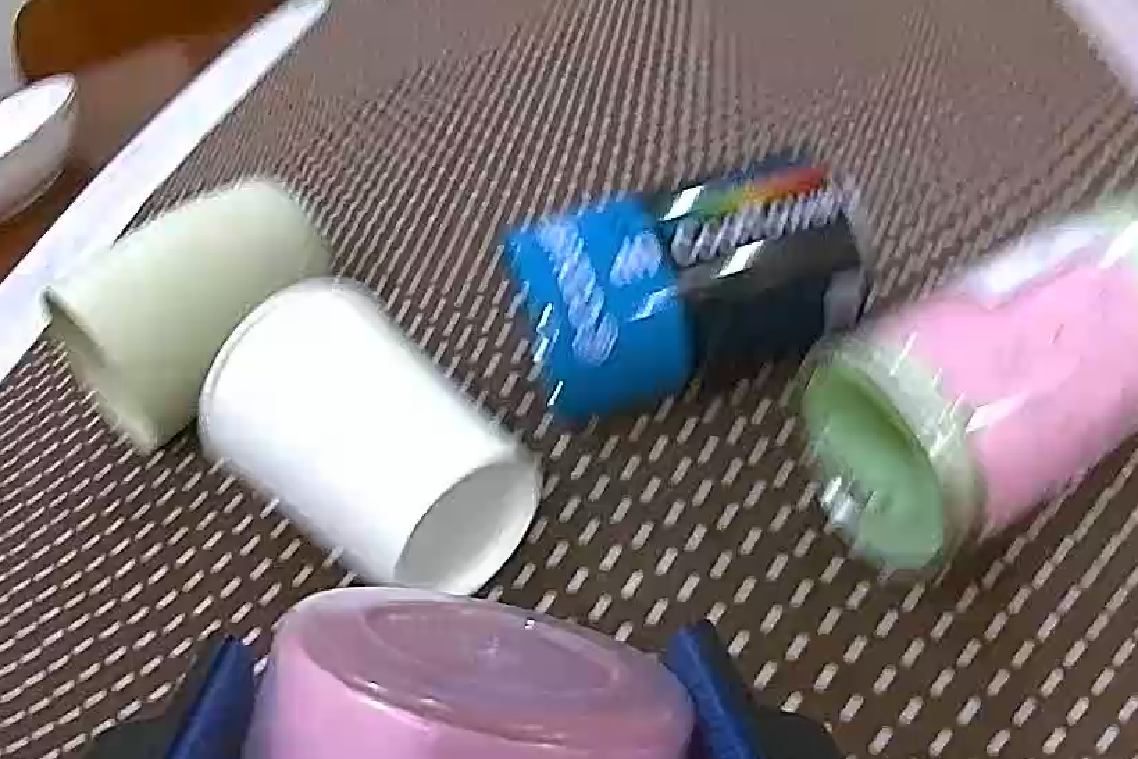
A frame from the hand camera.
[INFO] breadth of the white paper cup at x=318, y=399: 6.0 cm
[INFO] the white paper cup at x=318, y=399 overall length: 10.5 cm
